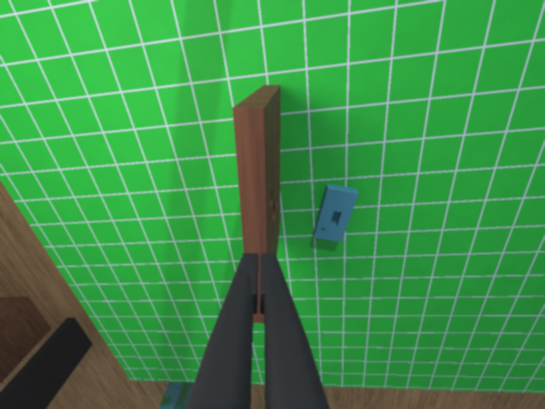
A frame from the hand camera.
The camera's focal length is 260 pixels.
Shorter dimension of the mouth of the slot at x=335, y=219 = 11 mm
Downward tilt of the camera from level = 61°
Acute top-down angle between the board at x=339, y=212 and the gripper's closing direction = 83°
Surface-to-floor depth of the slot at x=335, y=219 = 10 mm
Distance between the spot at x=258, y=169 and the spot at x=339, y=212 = 225 mm
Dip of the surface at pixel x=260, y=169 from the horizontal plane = 0°
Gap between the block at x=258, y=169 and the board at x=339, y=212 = 51 mm
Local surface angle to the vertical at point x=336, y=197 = 90°
